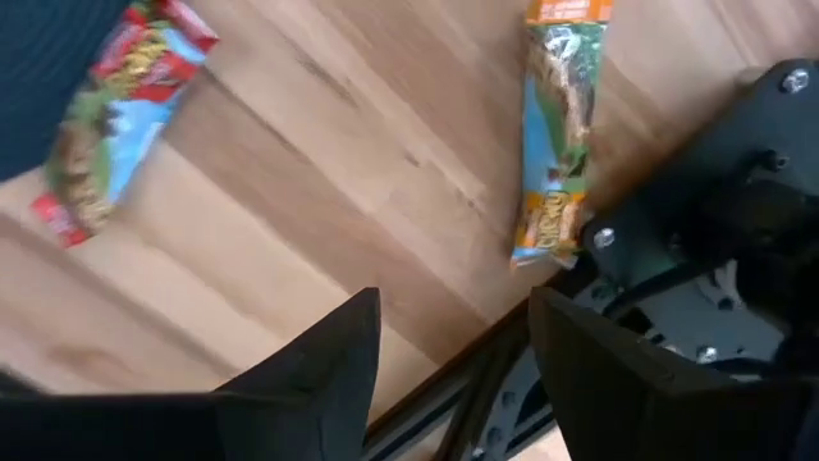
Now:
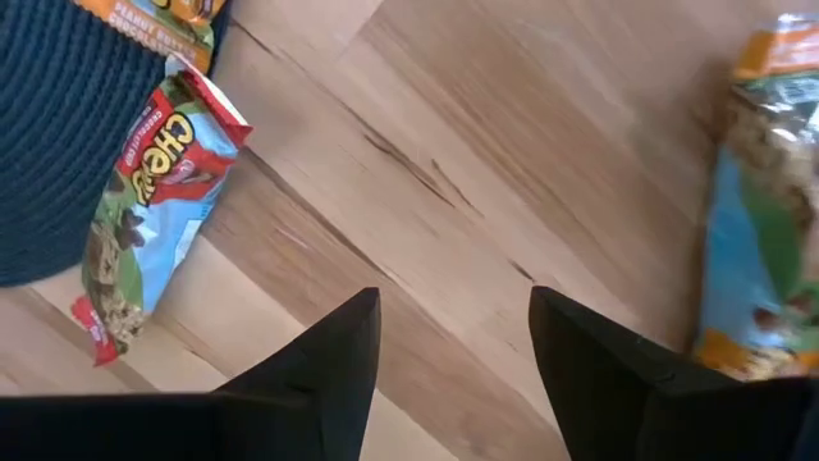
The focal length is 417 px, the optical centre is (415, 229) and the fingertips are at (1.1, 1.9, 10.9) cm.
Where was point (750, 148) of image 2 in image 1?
[537, 68]
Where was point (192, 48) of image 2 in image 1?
out of view
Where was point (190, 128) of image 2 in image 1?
[162, 40]
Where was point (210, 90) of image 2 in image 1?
[181, 11]
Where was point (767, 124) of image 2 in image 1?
[543, 52]
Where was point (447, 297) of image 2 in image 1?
[359, 181]
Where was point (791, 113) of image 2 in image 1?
[557, 46]
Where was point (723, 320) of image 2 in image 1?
[532, 182]
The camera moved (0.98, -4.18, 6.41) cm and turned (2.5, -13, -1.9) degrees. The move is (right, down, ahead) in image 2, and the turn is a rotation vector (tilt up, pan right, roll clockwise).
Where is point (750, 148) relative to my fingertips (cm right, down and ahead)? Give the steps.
In image 1: (537, 68)
Lens distortion: small
Without the rotation = (537, 68) rotated by (-2.5, 13, 1.9) degrees = (652, 80)
Parallax in x = 652 - 750 = -98 px
Pixels from centre = 652 - 415 = 237 px
Depth = (focal length · move right - pixels from centre · move ahead) / parallax = (417 · 0.98 - 237 · 6.41) / (-98) = (408.66 - 1519.17) / (-98) = -1110.51 / (-98) = 11.3 cm
Right of the camera = (x - centre x) · depth / focal length = (750 - 415) · 11.3 / 417 = 9.1 cm
Down from the camera = (y - centre y) · depth / focal length = (148 - 229) · 11.3 / 417 = -2.2 cm
Offset = (right, down, depth) - fingertips = (9.1, -2.2, 11.3) - (1.1, 1.9, 10.9) = (8.0, -4.1, 0.4) cm
If I closed now, would that point be between the fingertips? no
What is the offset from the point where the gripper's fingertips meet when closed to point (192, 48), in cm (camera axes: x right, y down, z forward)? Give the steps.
In image 1: out of view, so can't triangulate
Estimated depth ≈ 13.2 cm
Right of the camera ≈ -7.2 cm
Down from the camera ≈ -5.8 cm
Offset = (right, down, depth) - fingertips = (-7.2, -5.8, 13.2) - (1.1, 1.9, 10.9) = (-8.3, -7.7, 2.3) cm
If I closed now, would that point be between the fingertips? no
